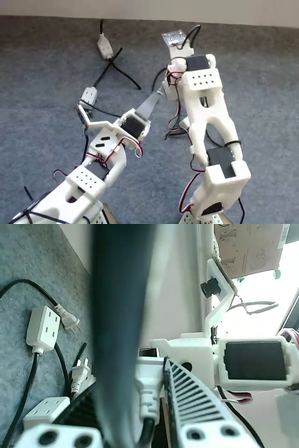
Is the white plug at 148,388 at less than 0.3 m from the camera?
Yes
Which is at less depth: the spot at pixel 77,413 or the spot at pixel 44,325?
The spot at pixel 77,413
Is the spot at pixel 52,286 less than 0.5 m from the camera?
Yes
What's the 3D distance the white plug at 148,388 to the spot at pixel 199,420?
0.040 m
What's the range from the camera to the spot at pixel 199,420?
0.081 m
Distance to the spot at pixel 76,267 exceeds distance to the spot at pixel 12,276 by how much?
0.169 m
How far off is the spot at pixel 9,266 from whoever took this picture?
0.243 m
